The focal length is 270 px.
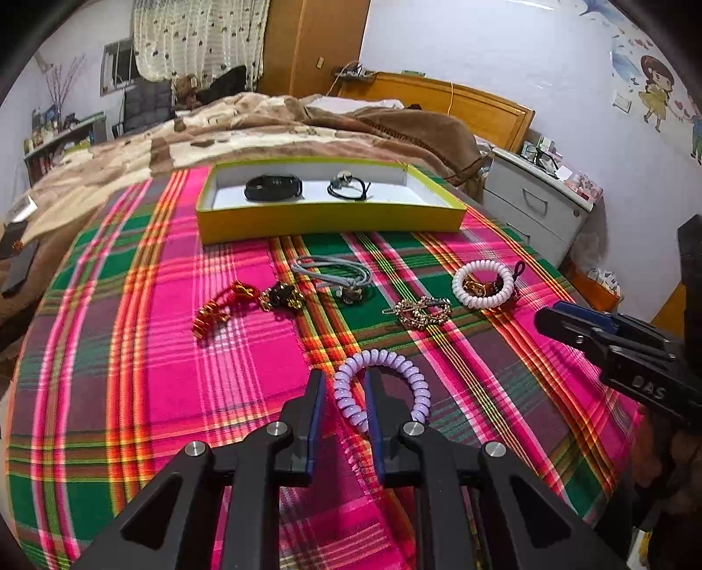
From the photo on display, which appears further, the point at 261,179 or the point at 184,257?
the point at 261,179

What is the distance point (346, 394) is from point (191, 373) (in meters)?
0.086

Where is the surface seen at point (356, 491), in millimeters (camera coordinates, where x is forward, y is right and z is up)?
(101, 4, -84)

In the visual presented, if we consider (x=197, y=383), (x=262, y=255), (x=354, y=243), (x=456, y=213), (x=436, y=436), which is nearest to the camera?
(x=436, y=436)

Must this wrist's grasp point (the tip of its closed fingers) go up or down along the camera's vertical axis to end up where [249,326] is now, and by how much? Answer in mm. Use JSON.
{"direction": "up", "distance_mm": 22}

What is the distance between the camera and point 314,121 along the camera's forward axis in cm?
99.2

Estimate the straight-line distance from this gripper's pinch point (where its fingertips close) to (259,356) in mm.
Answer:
52

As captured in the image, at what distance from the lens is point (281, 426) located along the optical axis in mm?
78

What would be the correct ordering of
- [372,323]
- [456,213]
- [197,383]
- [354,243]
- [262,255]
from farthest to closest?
[456,213]
[354,243]
[262,255]
[372,323]
[197,383]

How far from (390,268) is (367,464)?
0.155 metres

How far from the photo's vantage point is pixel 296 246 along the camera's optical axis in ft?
0.731

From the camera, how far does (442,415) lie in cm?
13.4

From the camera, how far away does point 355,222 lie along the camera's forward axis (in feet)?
0.798

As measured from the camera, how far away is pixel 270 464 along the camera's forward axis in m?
0.063

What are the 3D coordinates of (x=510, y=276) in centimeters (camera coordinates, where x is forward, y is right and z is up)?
(19.6, 13.6, 2.6)

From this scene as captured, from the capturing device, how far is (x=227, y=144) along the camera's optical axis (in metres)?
0.617

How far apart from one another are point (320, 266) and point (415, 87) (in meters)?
1.673

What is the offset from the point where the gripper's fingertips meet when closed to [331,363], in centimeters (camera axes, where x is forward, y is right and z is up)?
(1.9, -0.9, 0.3)

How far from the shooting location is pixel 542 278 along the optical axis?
267 millimetres

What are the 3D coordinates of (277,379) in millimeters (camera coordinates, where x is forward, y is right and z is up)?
(137, -38, -39)

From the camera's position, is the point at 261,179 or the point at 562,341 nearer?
the point at 562,341

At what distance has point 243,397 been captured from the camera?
0.413ft

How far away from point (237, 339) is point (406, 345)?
0.105 m

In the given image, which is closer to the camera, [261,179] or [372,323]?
[372,323]

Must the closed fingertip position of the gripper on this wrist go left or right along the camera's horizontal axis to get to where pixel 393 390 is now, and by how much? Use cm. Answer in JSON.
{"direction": "right", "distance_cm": 2.6}

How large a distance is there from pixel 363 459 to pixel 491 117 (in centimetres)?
146.9

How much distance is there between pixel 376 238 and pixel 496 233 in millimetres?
192
